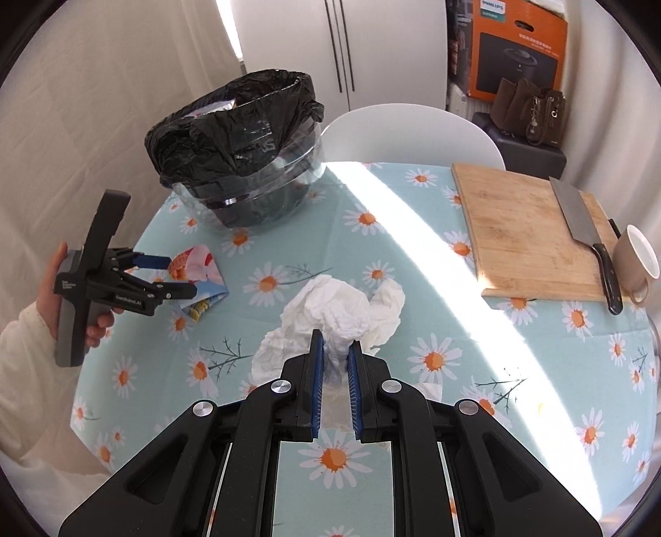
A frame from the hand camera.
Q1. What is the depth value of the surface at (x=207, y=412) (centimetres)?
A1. 6 centimetres

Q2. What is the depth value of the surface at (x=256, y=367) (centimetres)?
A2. 13 centimetres

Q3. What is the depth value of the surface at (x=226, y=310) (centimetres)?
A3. 29 centimetres

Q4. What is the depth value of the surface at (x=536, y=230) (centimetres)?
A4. 27 centimetres

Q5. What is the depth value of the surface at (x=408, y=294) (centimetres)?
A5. 27 centimetres

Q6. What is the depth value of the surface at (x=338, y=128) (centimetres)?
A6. 45 centimetres

